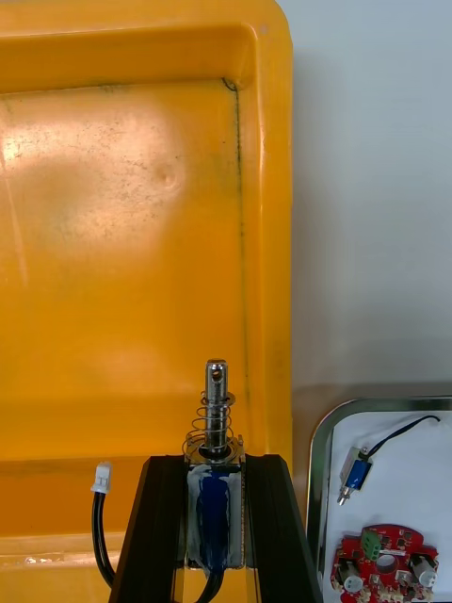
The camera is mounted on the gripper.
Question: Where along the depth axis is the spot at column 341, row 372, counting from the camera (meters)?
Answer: roughly 0.280 m

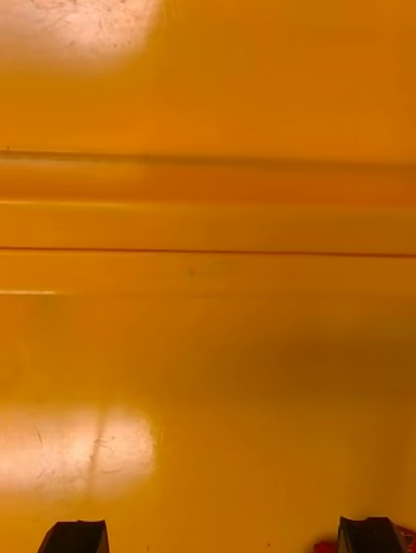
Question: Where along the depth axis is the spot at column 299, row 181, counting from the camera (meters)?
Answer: roughly 0.213 m

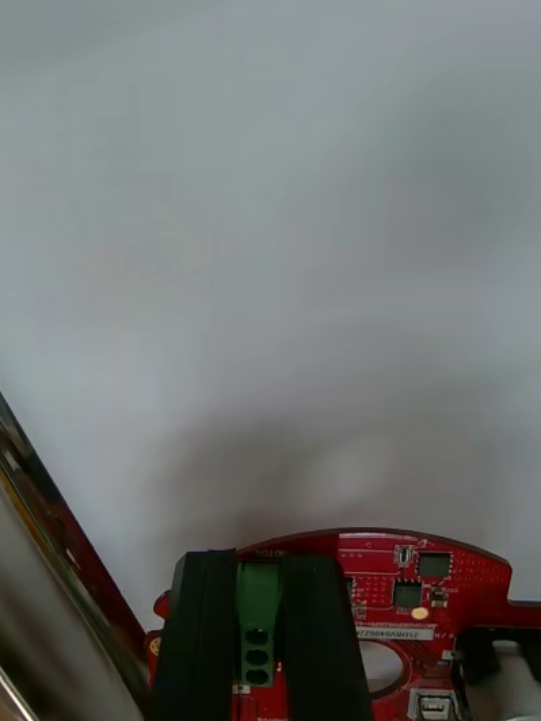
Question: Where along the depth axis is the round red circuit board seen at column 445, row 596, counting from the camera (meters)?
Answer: roughly 0.138 m

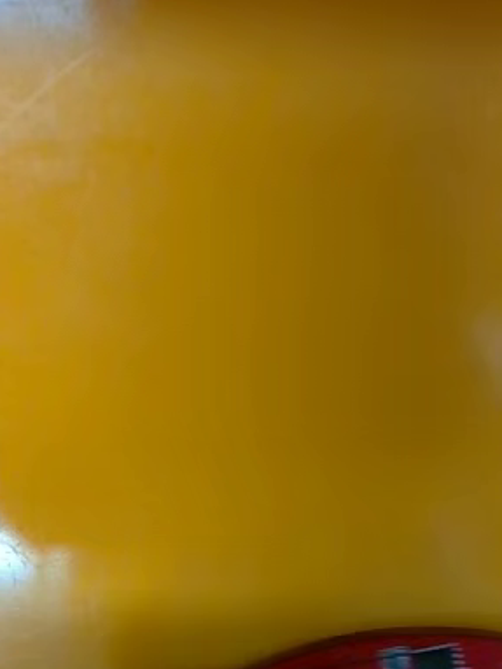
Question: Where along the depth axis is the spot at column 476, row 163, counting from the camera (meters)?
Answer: roughly 0.075 m

